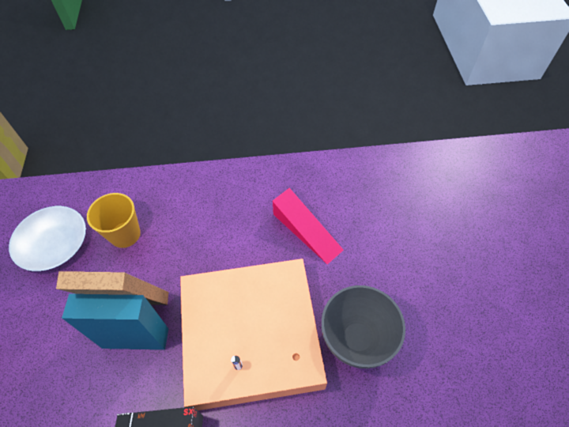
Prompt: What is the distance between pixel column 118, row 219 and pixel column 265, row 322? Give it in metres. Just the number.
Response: 0.34

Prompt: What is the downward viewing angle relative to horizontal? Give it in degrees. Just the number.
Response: 58

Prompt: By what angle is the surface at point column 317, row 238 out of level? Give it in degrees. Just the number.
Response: 18

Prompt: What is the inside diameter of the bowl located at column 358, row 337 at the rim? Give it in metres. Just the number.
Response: 0.11

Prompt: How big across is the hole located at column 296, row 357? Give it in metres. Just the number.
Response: 0.01

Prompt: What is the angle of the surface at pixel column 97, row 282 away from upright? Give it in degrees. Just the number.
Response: 75

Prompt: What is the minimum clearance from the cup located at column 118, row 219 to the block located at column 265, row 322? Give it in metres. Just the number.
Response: 0.13

